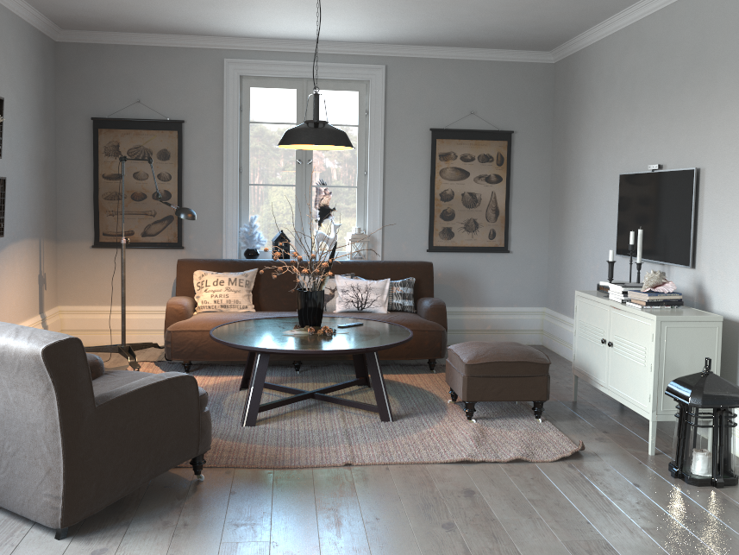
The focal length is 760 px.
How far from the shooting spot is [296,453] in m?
4.04

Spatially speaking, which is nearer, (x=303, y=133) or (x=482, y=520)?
(x=482, y=520)

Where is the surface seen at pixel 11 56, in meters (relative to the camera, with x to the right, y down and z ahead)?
(-2.60, -1.61, 5.55)

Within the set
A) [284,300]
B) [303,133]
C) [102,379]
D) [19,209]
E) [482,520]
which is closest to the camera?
[482,520]

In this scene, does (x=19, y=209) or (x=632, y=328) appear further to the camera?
(x=19, y=209)

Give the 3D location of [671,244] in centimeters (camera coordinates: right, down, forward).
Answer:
(192, -21, 484)

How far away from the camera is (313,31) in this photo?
635 centimetres

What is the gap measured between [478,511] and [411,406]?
1.66 meters

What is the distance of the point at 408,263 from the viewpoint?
6517 millimetres

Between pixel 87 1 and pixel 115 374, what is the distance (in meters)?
3.10

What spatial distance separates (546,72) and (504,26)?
1205 mm

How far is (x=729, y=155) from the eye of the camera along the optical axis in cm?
425

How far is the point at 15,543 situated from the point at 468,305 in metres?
4.87

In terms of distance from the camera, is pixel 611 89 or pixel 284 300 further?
pixel 284 300

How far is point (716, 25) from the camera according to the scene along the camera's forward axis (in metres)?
4.38

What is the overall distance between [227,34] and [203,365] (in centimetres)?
282

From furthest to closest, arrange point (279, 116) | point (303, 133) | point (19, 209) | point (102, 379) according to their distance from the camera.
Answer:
point (279, 116)
point (19, 209)
point (303, 133)
point (102, 379)

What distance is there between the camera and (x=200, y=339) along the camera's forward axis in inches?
222

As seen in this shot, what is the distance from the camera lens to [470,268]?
23.5 ft

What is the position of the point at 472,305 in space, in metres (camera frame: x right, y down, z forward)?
(0.97, 0.27, 7.21)

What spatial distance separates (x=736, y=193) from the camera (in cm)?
419

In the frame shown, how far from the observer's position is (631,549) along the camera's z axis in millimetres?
3003

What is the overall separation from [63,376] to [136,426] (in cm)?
43
